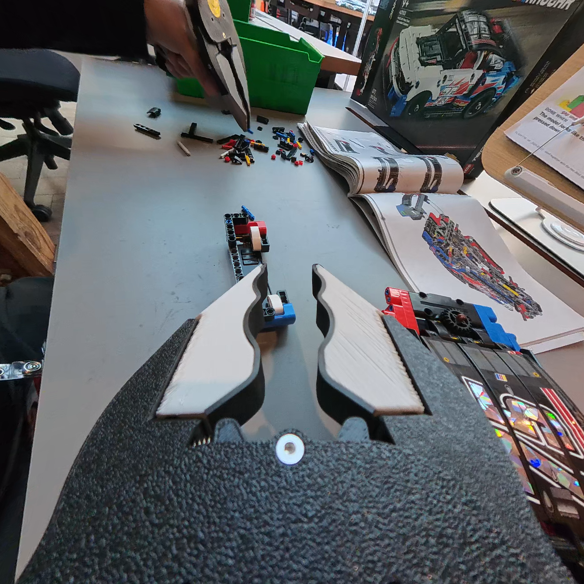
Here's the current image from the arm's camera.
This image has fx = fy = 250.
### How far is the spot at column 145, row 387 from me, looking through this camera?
The estimated depth of the spot at column 145, row 387 from the camera is 6.8 cm.

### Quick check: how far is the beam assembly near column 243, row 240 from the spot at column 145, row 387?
The actual distance between the beam assembly near column 243, row 240 and the spot at column 145, row 387 is close to 19.6 cm.

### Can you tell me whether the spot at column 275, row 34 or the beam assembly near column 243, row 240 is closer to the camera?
Looking at the spot at column 275, row 34 and the beam assembly near column 243, row 240, what sits nearer the lens is the beam assembly near column 243, row 240.

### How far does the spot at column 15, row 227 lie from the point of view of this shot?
The z-distance from the camera to the spot at column 15, row 227 is 77.8 cm.

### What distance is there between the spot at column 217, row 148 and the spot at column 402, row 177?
From the spot at column 217, row 148 to the spot at column 402, row 177 it is 28.1 cm.

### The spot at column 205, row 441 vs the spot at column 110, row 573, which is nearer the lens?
Of the spot at column 205, row 441 and the spot at column 110, row 573, the shallower in depth is the spot at column 110, row 573.

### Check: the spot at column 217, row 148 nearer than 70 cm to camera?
yes

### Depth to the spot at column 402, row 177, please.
The distance between the lens and the spot at column 402, row 177 is 35.1 cm.

